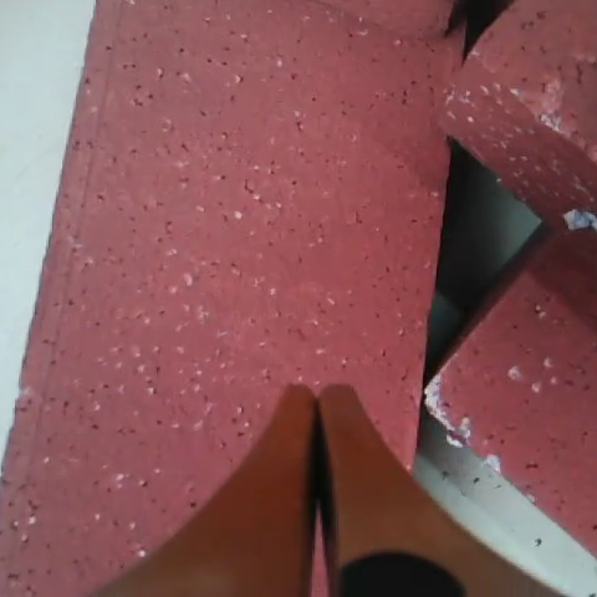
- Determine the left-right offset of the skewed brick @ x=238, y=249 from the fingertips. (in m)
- 0.024 m to the left.
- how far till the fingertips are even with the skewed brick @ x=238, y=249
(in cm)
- Roughly 7.7 cm.
